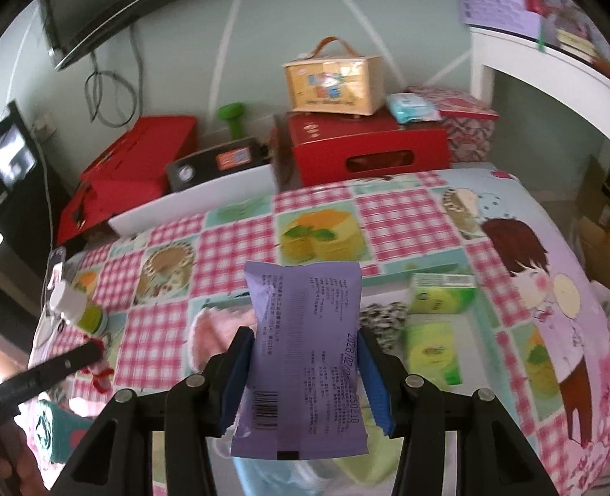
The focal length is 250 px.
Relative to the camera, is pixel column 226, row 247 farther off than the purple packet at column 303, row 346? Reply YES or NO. YES.
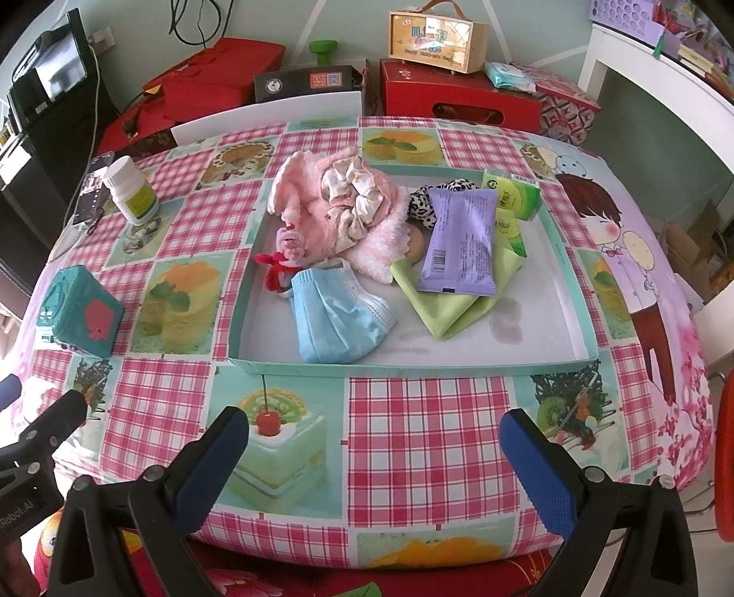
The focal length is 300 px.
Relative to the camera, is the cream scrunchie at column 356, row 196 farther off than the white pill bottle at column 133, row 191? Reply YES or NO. NO.
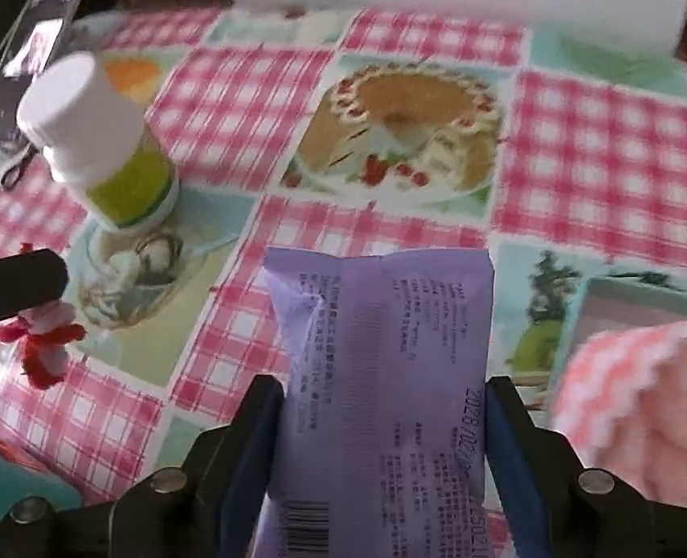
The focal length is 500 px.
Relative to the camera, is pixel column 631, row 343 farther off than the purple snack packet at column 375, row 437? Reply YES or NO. YES.
